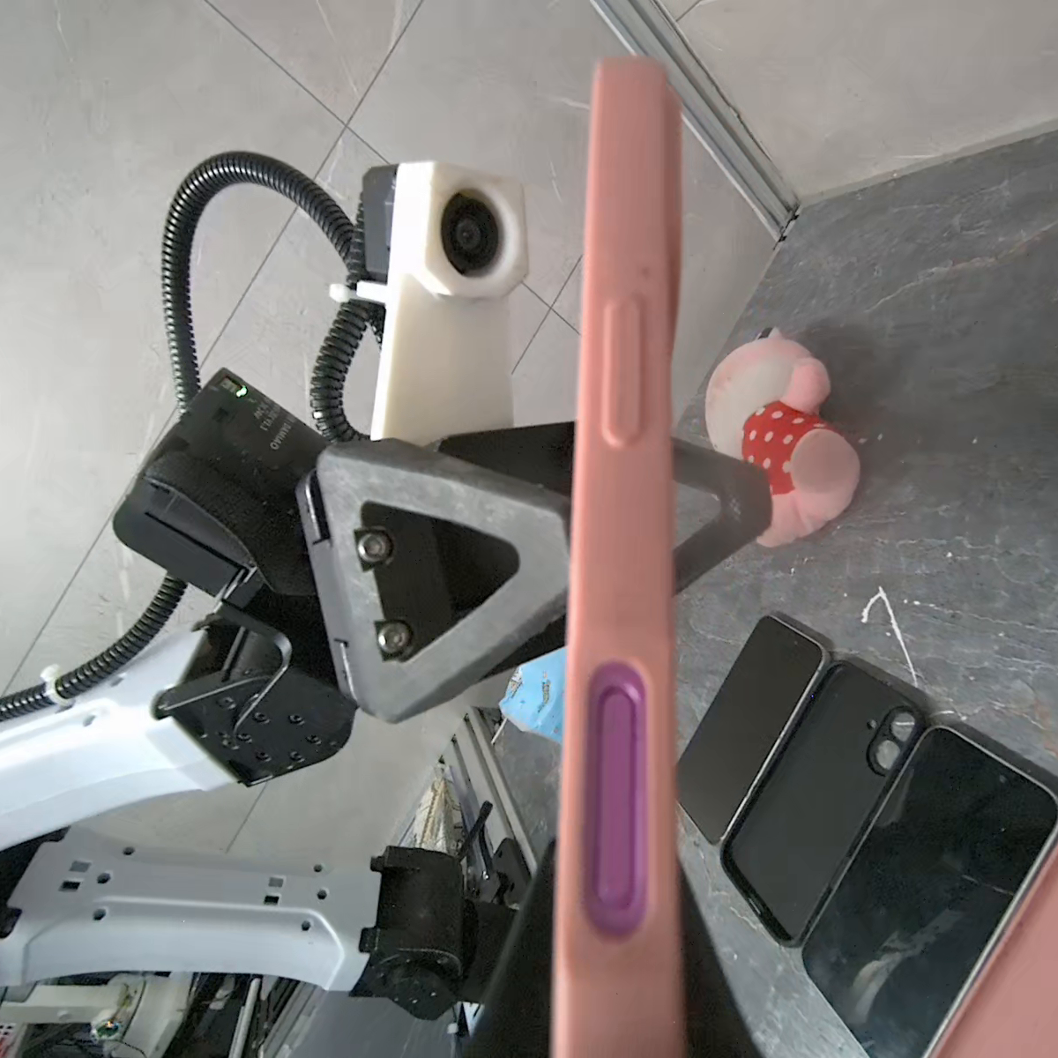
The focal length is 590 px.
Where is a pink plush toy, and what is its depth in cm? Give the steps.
Pixel: (766, 391)
Edge pixels: (740, 348), (824, 523)
Apparent size = √((824 − 740)² + (523 − 348)²) = 194 px
True size ≈ 15.7 cm
Distance = focal length × true size ÷ apparent size = 590 × 15.7 ÷ 194 = 47.7 cm
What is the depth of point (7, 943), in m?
0.31
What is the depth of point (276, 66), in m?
0.54
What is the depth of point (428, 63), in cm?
59.0
